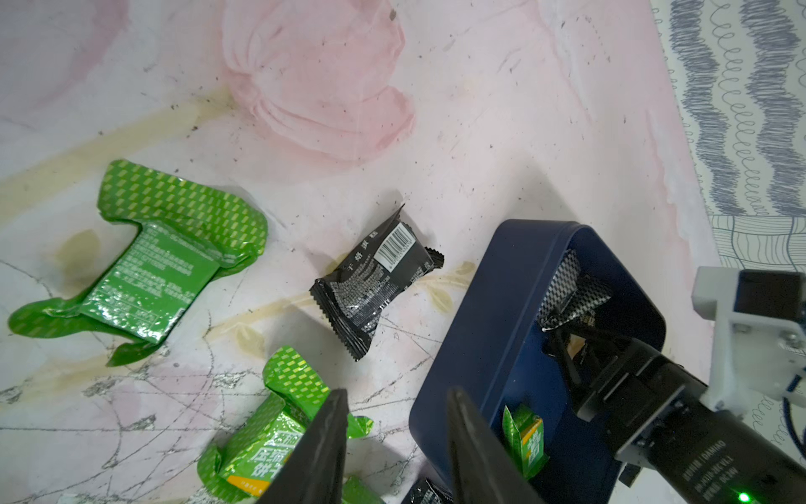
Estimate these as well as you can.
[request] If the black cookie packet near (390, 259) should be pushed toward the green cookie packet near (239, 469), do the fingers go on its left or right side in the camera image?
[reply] right
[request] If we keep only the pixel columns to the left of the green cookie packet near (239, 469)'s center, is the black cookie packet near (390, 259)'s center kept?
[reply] no
